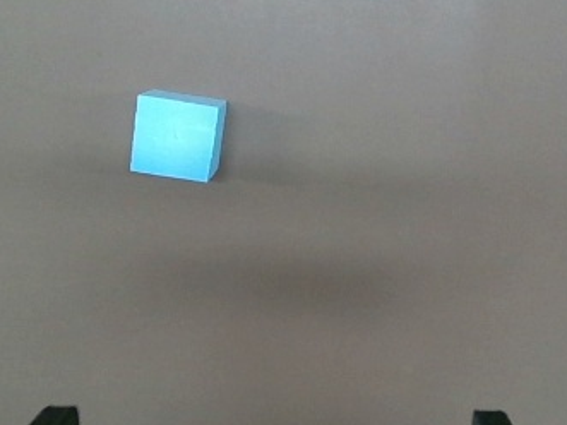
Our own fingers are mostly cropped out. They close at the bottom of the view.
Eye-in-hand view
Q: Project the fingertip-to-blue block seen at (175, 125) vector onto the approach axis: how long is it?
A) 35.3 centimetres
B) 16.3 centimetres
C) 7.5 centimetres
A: A) 35.3 centimetres
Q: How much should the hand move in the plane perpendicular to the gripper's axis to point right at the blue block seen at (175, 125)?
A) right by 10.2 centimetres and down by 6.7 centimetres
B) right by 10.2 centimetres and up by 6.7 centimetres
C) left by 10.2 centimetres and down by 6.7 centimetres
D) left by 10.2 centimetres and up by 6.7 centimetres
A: D) left by 10.2 centimetres and up by 6.7 centimetres
